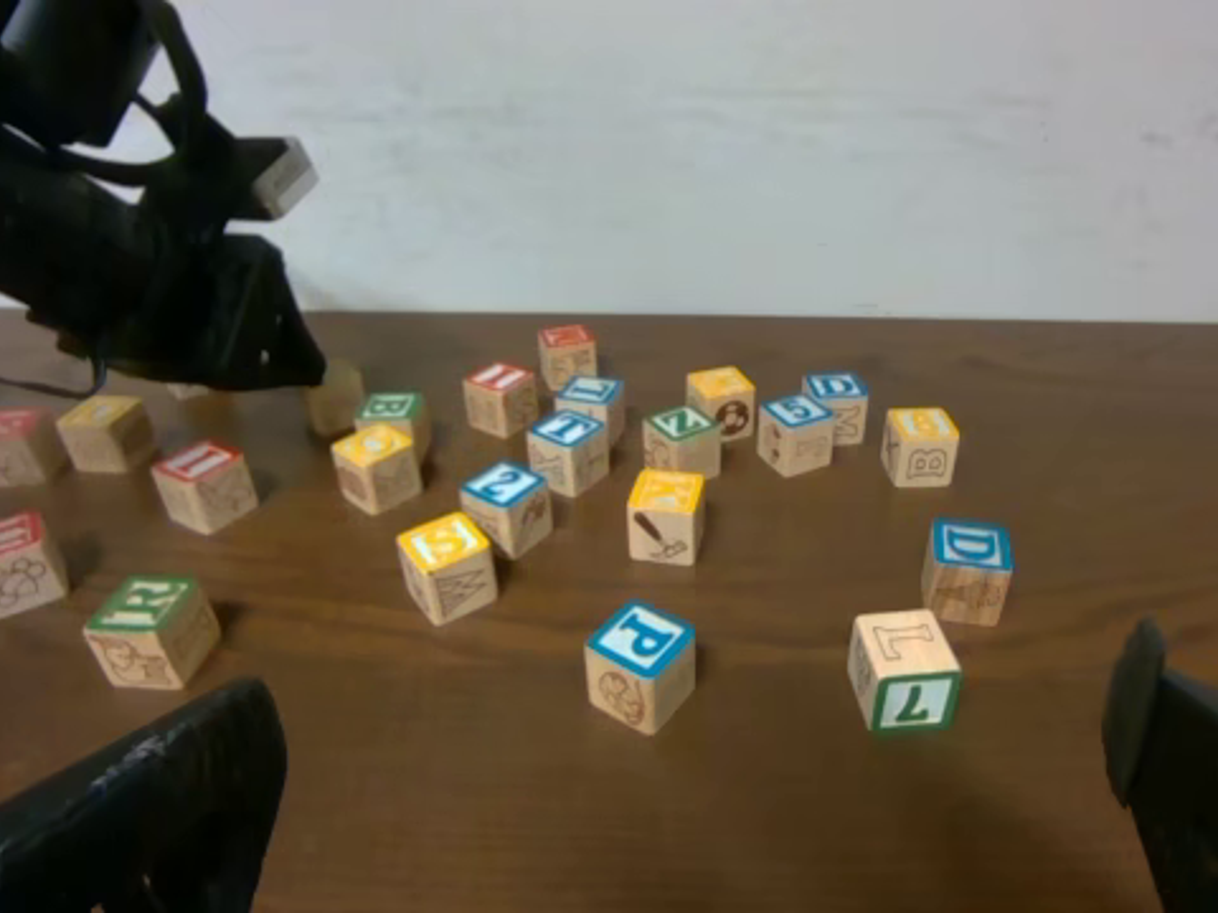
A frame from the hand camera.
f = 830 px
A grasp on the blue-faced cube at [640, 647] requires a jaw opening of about 4.2 cm.
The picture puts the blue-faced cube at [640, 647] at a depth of 28.8 cm.
